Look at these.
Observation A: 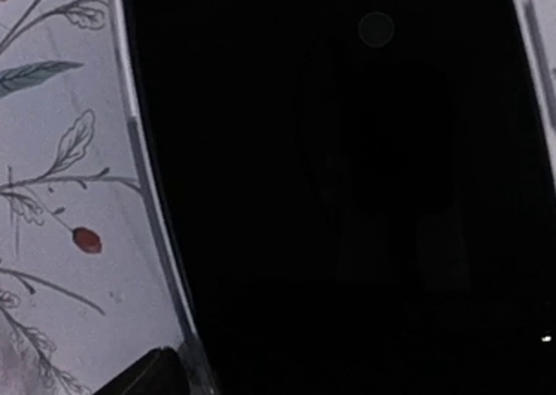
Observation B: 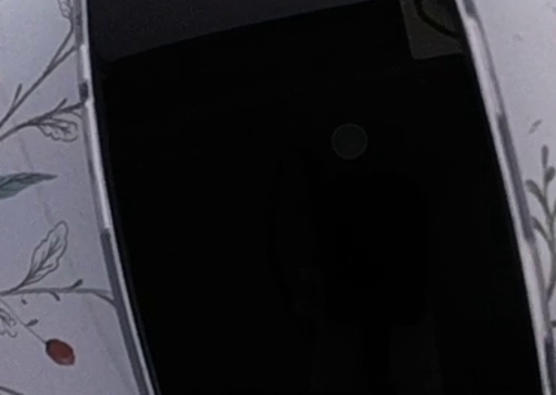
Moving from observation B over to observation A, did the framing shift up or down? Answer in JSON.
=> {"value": "down"}
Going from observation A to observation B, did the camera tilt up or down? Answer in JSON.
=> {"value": "up"}
